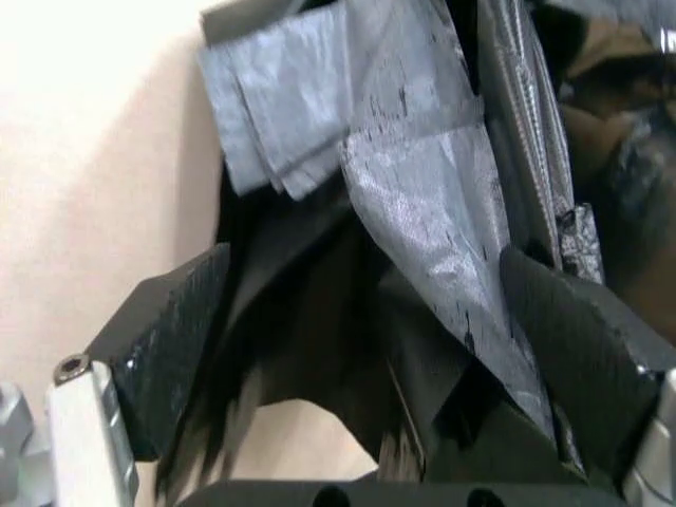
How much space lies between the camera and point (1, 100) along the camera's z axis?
0.175 m

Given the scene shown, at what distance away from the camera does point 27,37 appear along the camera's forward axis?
173 millimetres
